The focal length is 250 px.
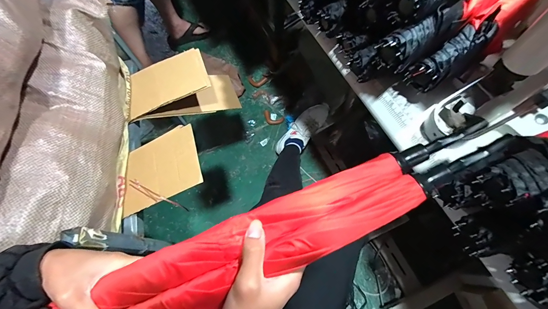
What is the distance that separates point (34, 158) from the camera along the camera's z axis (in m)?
0.433

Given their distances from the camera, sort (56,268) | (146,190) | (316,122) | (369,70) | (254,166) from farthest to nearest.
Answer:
(254,166) → (316,122) → (146,190) → (369,70) → (56,268)

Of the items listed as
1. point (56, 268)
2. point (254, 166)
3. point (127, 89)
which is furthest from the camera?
point (254, 166)

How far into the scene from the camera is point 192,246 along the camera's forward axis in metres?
0.300

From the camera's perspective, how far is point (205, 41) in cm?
136.9

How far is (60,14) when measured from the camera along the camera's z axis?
0.530m

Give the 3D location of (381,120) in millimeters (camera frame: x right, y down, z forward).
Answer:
(181, -58, 421)

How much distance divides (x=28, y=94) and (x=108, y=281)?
1.363 feet

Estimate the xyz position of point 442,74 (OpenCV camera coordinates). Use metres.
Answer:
(0.225, -0.107, 0.333)

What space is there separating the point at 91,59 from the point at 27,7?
0.125 metres

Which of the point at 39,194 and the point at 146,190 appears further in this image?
the point at 146,190

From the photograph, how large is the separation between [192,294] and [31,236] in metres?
0.329

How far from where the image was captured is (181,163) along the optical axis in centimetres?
56.5

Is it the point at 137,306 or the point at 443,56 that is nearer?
the point at 137,306

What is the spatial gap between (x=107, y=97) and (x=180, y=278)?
477 millimetres

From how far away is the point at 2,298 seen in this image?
0.290 metres

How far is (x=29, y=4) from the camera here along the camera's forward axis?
490 mm

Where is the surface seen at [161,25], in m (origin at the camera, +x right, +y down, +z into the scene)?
(-0.653, -0.744, 1.448)

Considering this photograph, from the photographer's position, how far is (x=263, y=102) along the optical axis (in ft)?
4.140

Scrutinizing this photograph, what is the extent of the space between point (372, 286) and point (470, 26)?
0.890 meters

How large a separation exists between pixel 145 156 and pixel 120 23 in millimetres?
603

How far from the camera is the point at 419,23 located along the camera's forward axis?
1.046 feet
